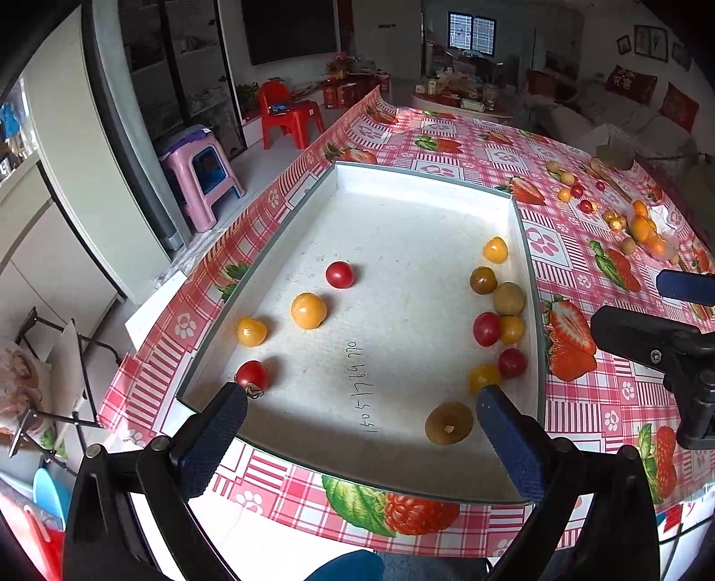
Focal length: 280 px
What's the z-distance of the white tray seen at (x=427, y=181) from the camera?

~27.5 cm

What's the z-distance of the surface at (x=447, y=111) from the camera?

~135.8 cm

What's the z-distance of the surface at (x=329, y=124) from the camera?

~209.9 cm

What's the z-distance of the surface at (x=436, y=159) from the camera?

~37.5 cm

